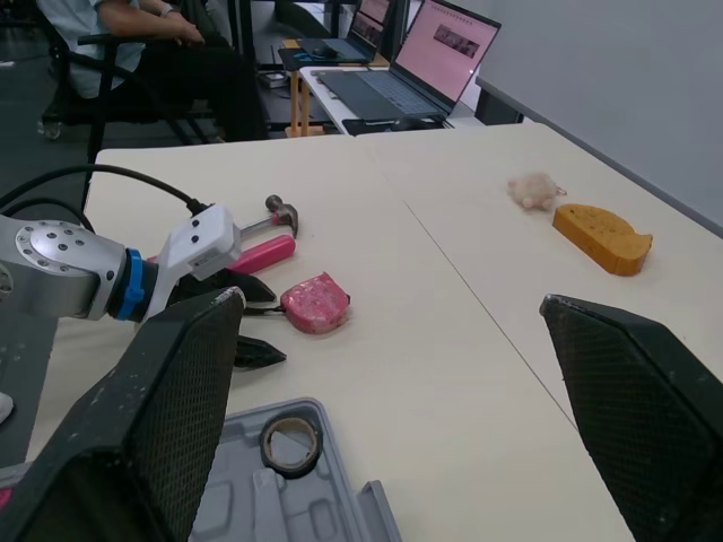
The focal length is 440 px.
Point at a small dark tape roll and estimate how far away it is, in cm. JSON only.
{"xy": [295, 422], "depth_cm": 31.2}
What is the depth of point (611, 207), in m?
0.621
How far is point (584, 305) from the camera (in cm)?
9.0
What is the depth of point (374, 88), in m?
1.138
